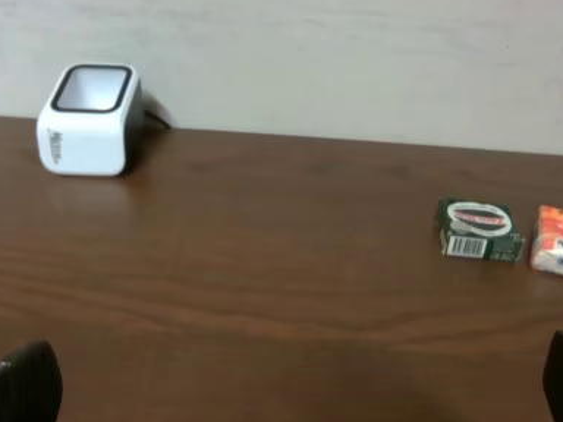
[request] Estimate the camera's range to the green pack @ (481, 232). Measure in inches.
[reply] 15.5 in.
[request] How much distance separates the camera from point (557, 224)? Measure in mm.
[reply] 409 mm.
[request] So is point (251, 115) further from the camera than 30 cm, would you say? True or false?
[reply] True.
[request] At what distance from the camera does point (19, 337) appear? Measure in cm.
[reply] It's 31.8 cm away.
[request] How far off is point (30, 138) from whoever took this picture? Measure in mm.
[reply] Maybe 588 mm.
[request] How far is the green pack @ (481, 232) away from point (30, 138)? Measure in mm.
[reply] Around 526 mm, point to point.
